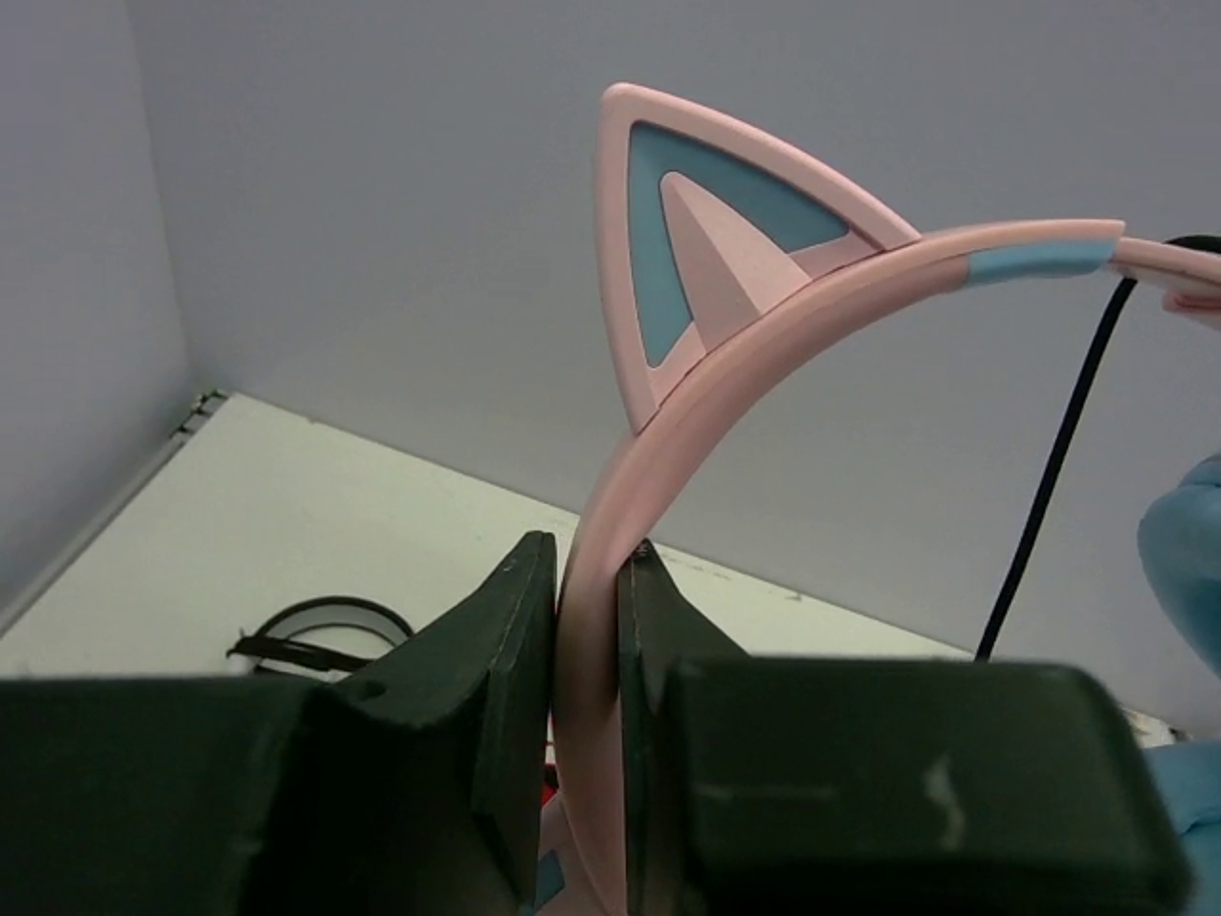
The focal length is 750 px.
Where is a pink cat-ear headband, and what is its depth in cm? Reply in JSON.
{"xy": [745, 256], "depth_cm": 11.7}
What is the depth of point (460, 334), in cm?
68.0
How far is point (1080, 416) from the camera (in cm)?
58.9
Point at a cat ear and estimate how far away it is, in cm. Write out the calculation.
Location: (718, 218)
Endpoints: (608, 89), (764, 314)
Size in the image = sqrt((764 - 608)^2 + (314 - 89)^2) = 274 px
Physical size ≈ 4.2 cm
Depth = focal length * physical size / size in the image = 750 * 4.2 / 274 = 11.5 cm
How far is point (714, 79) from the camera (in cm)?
48.5
